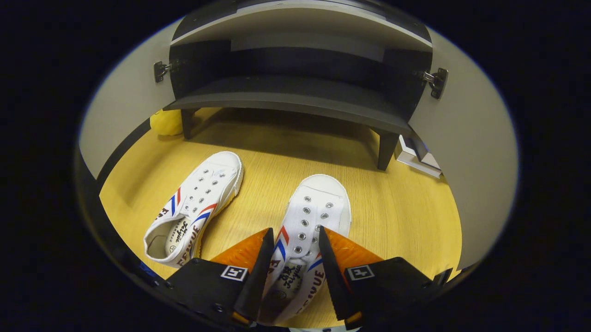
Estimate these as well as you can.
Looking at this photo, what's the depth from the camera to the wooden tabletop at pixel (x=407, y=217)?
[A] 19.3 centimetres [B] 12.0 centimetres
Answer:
A
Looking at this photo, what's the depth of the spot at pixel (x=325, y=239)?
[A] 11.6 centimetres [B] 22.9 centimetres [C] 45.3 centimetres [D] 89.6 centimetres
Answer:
A
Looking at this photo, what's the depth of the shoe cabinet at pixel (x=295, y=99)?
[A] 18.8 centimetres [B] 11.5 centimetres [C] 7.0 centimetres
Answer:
A
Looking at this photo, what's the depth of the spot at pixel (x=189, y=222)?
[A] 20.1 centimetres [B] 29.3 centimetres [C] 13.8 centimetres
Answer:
C
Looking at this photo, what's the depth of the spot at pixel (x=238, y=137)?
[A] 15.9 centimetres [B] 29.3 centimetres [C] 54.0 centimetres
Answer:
B
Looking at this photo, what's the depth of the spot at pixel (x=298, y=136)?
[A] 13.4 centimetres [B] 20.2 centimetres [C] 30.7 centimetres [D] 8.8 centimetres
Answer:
C
